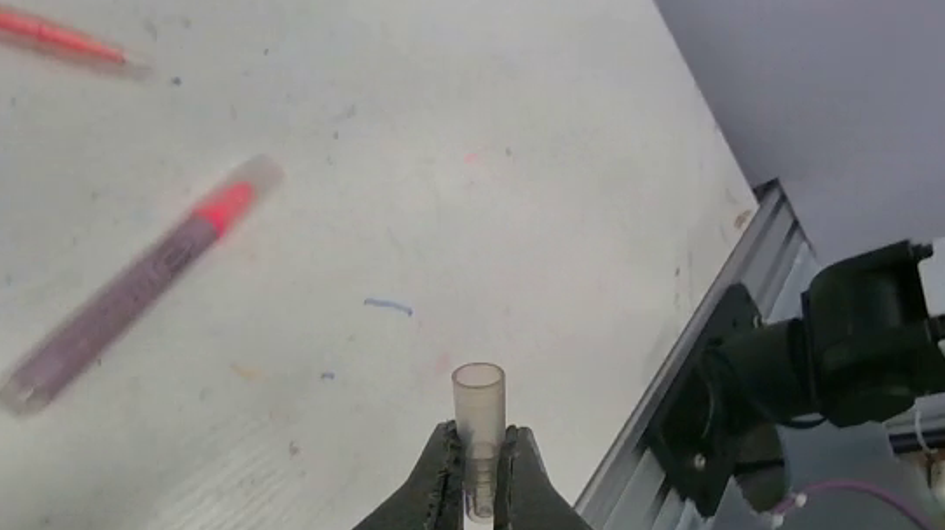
est. length of the purple pen (millimetres) = 125
the purple pen_width (millimetres) = 13
the purple pen camera range (millimetres) = 194
